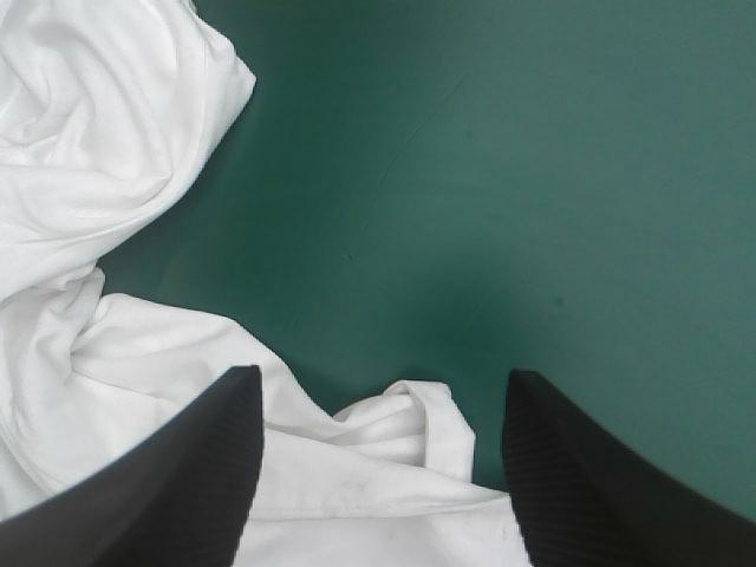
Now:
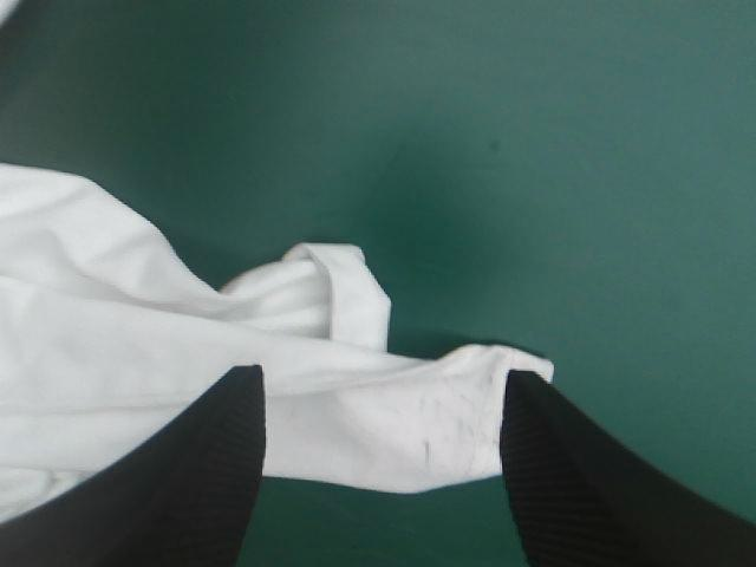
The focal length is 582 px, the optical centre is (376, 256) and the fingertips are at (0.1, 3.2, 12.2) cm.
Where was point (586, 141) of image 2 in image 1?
[639, 303]
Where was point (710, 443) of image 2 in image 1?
out of view
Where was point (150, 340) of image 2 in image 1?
[276, 459]
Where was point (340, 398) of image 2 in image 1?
[433, 523]
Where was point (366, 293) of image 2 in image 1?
[454, 427]
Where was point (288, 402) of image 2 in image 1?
[388, 523]
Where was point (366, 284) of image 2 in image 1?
[454, 418]
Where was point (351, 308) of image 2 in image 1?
[441, 440]
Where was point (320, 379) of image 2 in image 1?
[417, 504]
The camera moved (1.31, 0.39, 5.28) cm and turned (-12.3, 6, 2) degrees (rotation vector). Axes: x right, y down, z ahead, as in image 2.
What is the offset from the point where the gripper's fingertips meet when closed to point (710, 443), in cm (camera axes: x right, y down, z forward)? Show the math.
In image 1: out of view, so can't triangulate
Estimated depth: about 23.5 cm
Right of the camera: about 13.3 cm
Down from the camera: about 7.5 cm
Offset = (right, down, depth) - fingertips = (13.3, 7.5, 23.5) - (0.1, 3.2, 12.2) = (13.2, 4.3, 11.3) cm
Between the fingers? no
